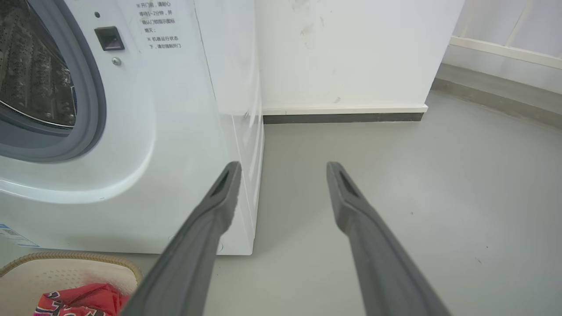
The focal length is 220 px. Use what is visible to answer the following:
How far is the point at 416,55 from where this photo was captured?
2.559ft

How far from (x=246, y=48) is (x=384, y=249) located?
1.598 feet

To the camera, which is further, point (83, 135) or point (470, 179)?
point (470, 179)

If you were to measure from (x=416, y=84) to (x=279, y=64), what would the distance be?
0.554 meters

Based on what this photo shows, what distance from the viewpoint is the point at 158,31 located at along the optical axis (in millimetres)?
192

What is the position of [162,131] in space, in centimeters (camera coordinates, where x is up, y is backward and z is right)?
(2.9, -26.5, -14.3)

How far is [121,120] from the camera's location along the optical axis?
0.913 feet

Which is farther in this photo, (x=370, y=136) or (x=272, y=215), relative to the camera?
(x=370, y=136)

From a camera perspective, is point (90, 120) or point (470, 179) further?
point (470, 179)

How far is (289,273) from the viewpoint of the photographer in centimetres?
49.2

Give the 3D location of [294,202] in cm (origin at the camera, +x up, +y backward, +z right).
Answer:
(-14.1, -64.7, 4.5)

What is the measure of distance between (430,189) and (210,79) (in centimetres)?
71.5

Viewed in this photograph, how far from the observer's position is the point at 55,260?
37.8cm

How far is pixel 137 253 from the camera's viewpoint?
1.711 ft

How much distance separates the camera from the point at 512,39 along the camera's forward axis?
996 millimetres

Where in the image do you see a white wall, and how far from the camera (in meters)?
(351, 53), 0.780 meters

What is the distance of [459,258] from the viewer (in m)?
0.497

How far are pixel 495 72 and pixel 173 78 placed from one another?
1.647m
